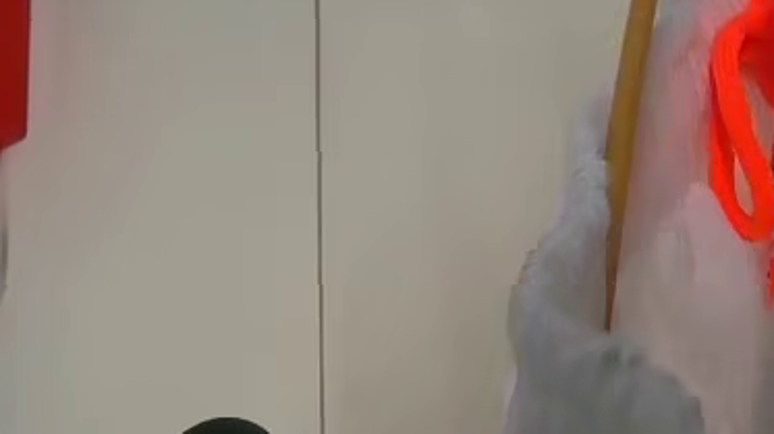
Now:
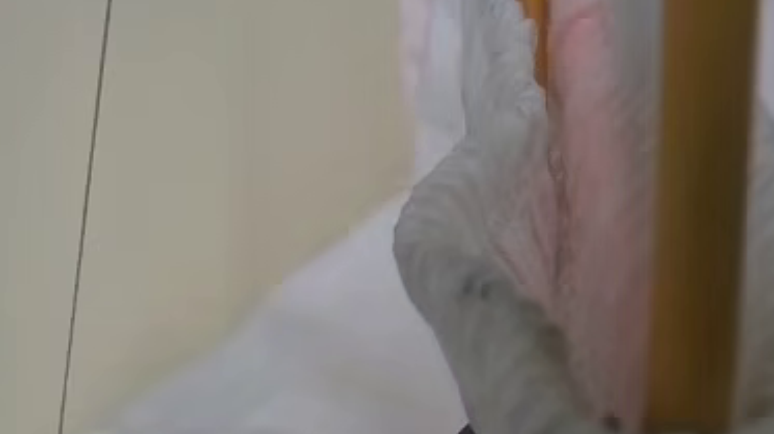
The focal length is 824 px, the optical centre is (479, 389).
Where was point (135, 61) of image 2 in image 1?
[358, 268]
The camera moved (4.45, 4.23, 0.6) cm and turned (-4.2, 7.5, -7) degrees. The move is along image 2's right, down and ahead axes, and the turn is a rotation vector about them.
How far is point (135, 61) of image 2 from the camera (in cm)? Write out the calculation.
Same point in image 1: (358, 268)
Lens distortion: small
Without the rotation = (358, 268) rotated by (4.2, -7.5, 7) degrees = (263, 180)
Shift in x = 263 − 135 = 128 px
Pixels from centre = 263 − 479 = -216 px
Depth = (focal length × move right − pixels from centre × move ahead) ÷ shift = (824 × 4.45 − (-216) × 0.6) ÷ 128 = (3666.8 − (-129.6)) ÷ 128 = 3796.4 ÷ 128 = 29.7 cm
